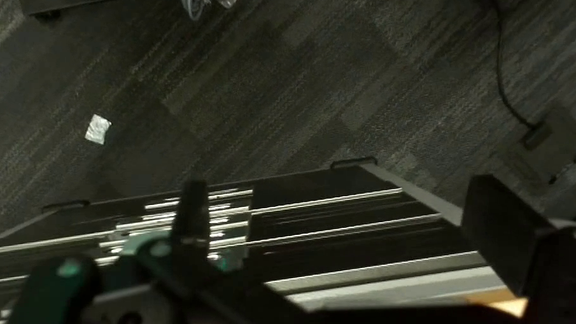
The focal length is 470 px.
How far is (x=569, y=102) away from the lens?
1.212 meters

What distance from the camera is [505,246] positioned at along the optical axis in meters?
0.138

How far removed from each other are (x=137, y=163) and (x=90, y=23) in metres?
0.375

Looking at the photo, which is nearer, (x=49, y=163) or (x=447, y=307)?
(x=447, y=307)

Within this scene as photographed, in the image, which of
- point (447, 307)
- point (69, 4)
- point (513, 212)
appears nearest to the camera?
point (447, 307)

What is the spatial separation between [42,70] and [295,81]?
0.657m

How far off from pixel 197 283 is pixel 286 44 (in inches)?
45.13

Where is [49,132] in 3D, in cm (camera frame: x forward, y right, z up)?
(121.9, -62.8, 7.7)

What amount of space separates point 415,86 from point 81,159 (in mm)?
890

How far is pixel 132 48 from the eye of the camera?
3.930ft

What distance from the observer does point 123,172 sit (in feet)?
4.032

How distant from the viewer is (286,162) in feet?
4.016

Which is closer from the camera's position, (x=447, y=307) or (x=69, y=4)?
(x=447, y=307)

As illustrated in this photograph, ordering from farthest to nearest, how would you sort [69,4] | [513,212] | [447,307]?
[69,4], [513,212], [447,307]

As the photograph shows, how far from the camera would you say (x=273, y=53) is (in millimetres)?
1195

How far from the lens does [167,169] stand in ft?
4.028

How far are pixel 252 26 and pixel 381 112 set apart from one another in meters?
0.392

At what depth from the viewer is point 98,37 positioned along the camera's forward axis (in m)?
1.196

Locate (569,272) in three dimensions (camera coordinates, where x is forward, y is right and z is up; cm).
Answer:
(9.7, 5.8, -2.3)

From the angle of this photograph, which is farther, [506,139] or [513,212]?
[506,139]

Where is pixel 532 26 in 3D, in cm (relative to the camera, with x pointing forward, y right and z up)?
(118.9, 60.3, 33.4)

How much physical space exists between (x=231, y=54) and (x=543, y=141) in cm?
82.5

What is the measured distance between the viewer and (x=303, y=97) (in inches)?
47.45
